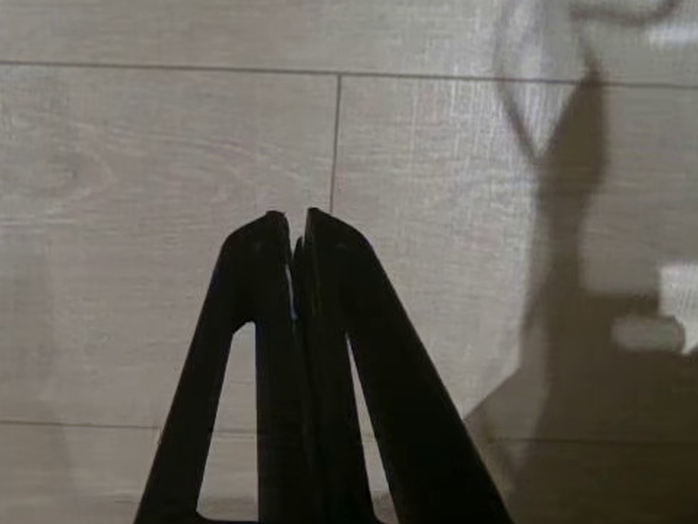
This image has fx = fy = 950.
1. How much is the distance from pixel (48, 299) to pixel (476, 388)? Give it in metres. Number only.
0.239
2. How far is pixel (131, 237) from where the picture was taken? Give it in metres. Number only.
0.495
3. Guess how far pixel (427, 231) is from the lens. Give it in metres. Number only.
0.513
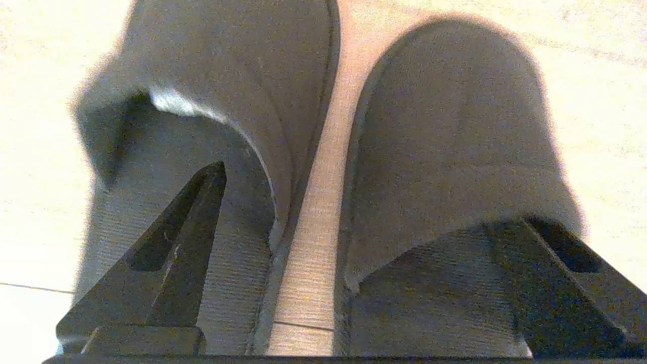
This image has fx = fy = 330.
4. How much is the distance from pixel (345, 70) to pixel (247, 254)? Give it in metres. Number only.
0.118
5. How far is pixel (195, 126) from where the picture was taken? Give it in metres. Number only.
0.159
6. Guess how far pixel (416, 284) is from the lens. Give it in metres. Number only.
0.157
